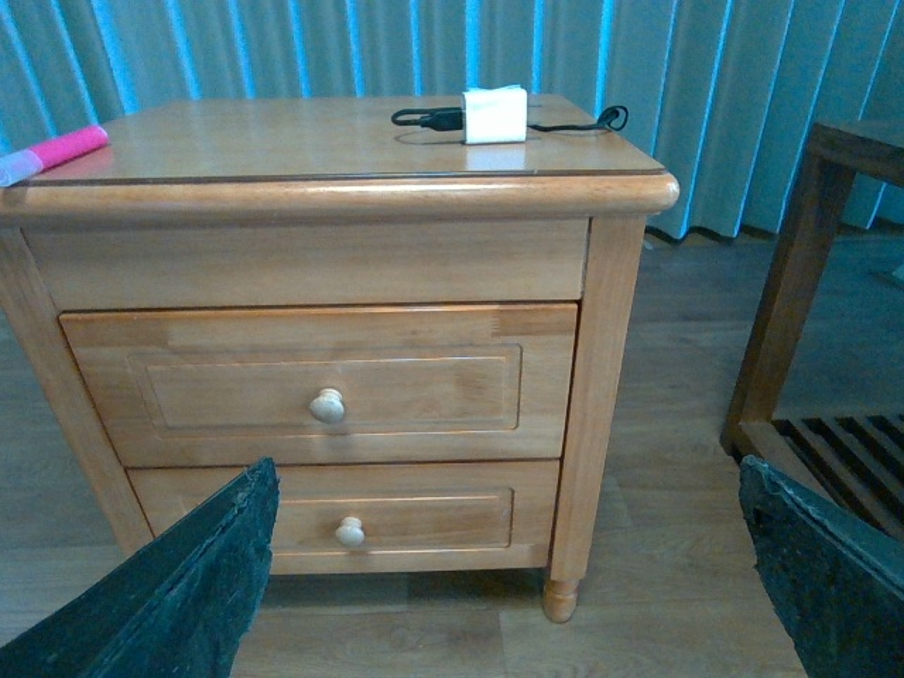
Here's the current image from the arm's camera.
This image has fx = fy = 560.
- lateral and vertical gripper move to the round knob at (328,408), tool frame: 10.2 cm to the left, 17.9 cm down
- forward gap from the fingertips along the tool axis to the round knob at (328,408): 26.1 cm
